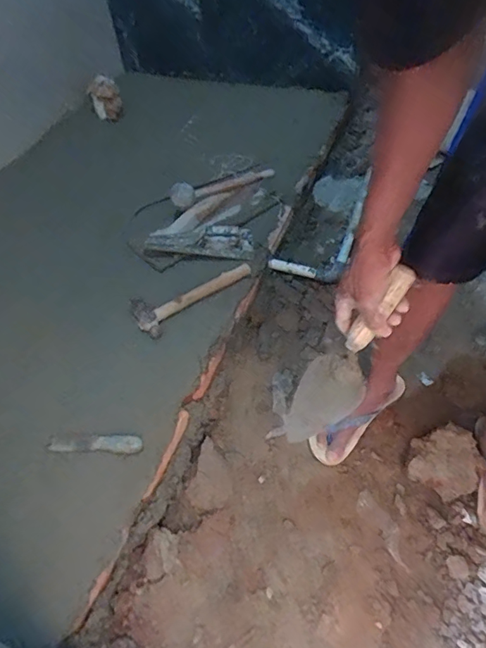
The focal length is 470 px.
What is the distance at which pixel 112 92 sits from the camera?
1779 millimetres

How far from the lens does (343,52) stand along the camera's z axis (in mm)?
1708

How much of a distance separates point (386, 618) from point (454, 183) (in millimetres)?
699

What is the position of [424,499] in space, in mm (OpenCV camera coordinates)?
(344, 332, 889)

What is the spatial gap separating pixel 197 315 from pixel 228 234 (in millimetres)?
255

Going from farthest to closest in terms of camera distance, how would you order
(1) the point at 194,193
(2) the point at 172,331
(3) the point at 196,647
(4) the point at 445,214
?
(1) the point at 194,193, (2) the point at 172,331, (3) the point at 196,647, (4) the point at 445,214

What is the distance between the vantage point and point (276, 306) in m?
1.203

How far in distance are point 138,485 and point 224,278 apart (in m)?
0.534

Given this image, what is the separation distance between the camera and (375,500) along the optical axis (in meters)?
0.883

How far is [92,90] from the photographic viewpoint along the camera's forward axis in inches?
67.52

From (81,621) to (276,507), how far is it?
1.228 feet

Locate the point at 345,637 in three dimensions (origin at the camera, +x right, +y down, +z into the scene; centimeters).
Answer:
(17.0, 51.8, 77.8)

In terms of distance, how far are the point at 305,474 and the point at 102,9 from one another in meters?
1.649

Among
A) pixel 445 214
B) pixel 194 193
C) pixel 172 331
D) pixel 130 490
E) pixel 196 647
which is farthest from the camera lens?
pixel 194 193

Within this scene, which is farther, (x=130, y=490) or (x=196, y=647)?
(x=130, y=490)

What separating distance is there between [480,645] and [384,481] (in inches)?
11.15

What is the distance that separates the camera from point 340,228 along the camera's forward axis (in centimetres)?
145.5

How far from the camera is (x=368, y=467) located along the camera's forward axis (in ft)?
3.026

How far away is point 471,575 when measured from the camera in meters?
0.817

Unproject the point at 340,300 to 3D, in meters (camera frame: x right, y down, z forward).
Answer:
(0.130, -0.032, 0.631)

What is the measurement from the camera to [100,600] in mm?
805

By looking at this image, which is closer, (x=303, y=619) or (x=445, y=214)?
(x=445, y=214)

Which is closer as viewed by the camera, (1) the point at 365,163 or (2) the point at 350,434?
(2) the point at 350,434
